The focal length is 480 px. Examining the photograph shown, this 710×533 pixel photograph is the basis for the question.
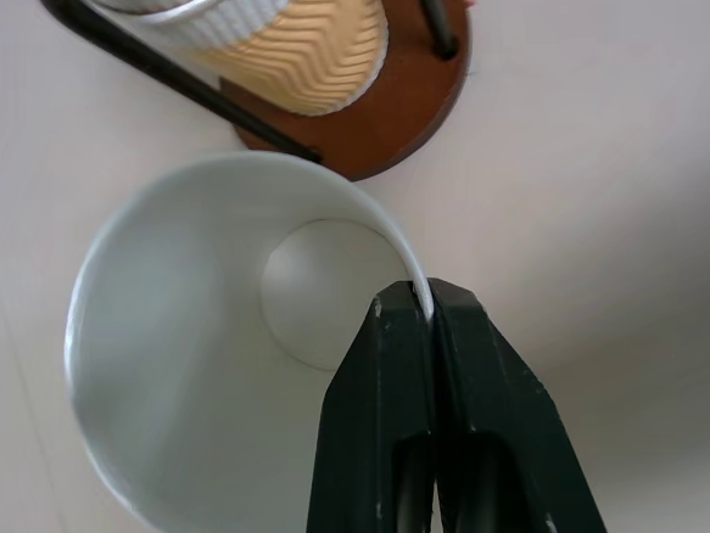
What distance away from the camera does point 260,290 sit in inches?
5.96

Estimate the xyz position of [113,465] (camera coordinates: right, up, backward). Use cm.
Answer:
(-4.5, -3.8, -9.1)

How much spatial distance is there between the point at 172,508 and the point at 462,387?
6.4cm

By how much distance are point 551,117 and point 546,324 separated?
7.5cm

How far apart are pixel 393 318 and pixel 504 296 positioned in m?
0.111

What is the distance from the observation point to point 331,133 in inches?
7.54

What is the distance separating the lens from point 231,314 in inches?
5.50

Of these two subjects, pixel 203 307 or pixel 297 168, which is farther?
pixel 203 307

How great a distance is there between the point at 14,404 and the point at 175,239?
0.212 metres

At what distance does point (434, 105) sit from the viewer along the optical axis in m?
0.180

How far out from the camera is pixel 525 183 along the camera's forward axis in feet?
0.567

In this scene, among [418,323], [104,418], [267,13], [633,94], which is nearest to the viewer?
[418,323]

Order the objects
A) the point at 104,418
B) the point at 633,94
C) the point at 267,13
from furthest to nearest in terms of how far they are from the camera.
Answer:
the point at 633,94
the point at 267,13
the point at 104,418

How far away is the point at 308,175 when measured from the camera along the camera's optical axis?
0.098 m

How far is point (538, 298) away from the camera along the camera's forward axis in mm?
170

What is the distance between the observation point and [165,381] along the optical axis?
0.365 feet

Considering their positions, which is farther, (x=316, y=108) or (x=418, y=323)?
(x=316, y=108)

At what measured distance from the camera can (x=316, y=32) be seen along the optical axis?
5.24 inches

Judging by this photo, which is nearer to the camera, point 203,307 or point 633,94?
point 203,307

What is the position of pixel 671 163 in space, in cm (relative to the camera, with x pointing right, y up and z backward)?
(10.7, 3.5, -15.7)

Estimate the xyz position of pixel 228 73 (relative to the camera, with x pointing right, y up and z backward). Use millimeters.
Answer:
(-36, 55, -136)

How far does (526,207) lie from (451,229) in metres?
0.028

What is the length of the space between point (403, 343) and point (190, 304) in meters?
0.071
